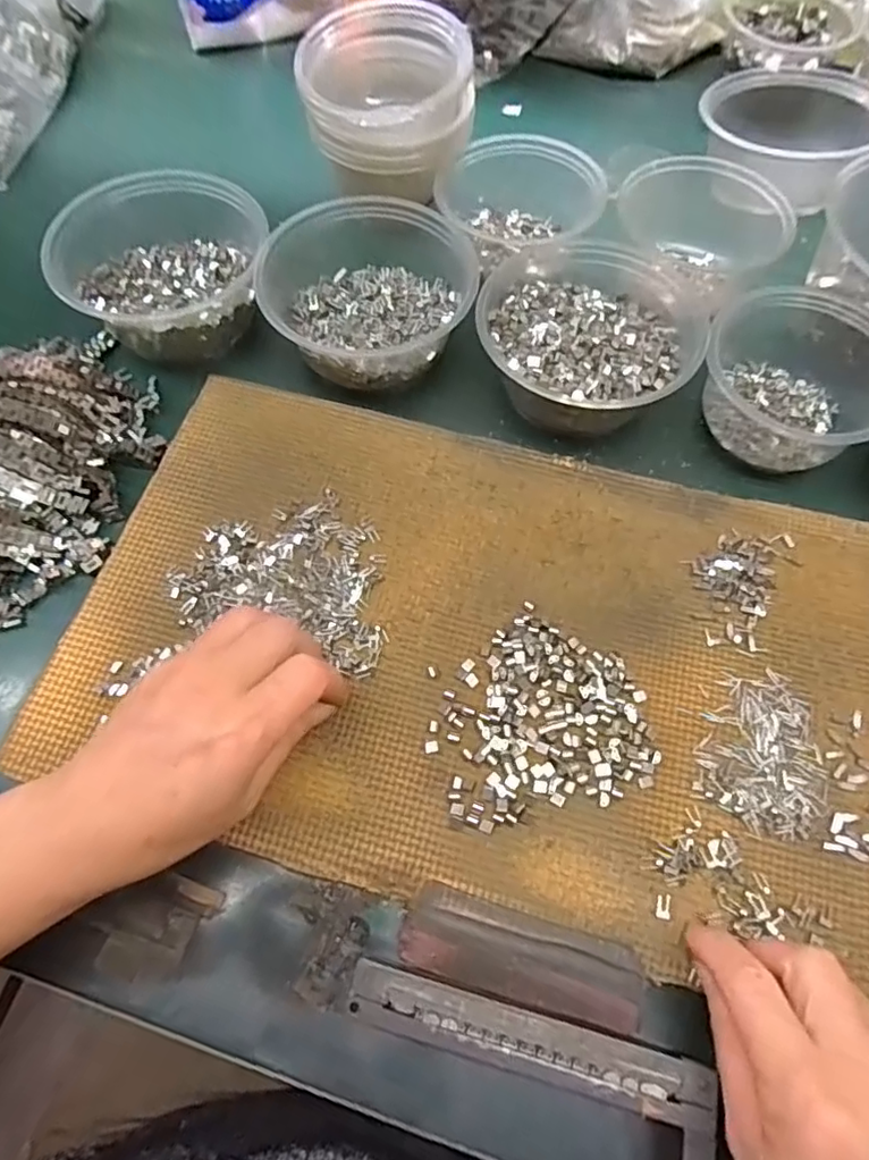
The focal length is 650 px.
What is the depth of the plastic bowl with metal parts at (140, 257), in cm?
43.0
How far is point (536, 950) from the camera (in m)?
0.283
